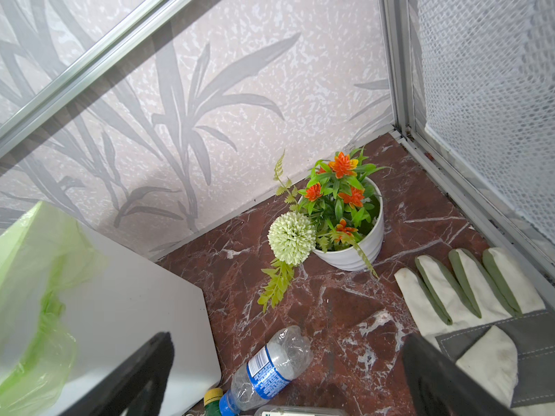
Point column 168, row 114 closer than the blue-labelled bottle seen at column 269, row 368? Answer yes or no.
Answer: no
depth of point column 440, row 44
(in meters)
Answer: about 0.345 m
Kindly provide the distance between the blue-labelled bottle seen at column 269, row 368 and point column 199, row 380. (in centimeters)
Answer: about 12.4 cm
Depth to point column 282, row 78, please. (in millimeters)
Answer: about 454 mm
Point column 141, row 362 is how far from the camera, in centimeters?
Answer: about 7.7 cm
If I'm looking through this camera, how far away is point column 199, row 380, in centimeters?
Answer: about 36.5 cm
